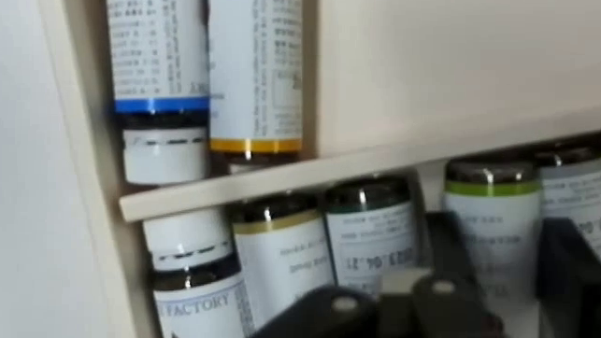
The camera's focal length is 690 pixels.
1. How far is the spot at pixel (437, 271) from me, looking through this camera? Give it in metres. A rough figure will do.
0.13 m.
2. The spot at pixel (369, 79) is how far from the camera? Give it in metres. A rough figure will do.
0.19 m.
3. How far away from the viewer does the spot at pixel (507, 221) sit? Give it in metres. A rough figure will do.
0.16 m.
4. Under 0.3 m from the camera, the spot at pixel (562, 174)?
Yes.
5. What's the camera depth reading for the spot at pixel (73, 260)? Give it in metres. A rough figure will do.
0.20 m.
6. From the camera, how far is the spot at pixel (167, 28)? Give it in metres. A rough figure will do.
0.17 m.
7. What's the distance from my viewpoint to the spot at pixel (235, 221)? Give it in metres. A rough figure will do.
0.18 m.
